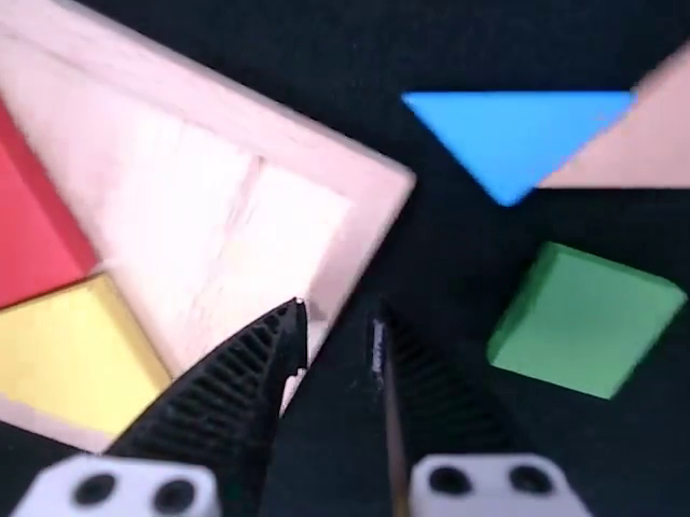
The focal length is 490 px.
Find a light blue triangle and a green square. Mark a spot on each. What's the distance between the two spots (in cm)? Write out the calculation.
Light blue triangle: at (518, 129), depth ~ 10.6 cm
Green square: at (588, 317), depth ~ 12.3 cm
Offset in the image plane ~ 4.9 cm
Depth offset = 12.3 - 10.6 = 1.7 cm
Total distance = sqrt(offset in the image plane**2 + depth offset**2) = sqrt(4.9**2 + 1.7**2) = 5.2 cm
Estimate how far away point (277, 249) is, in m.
0.13
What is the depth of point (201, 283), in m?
0.13
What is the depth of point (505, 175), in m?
0.11
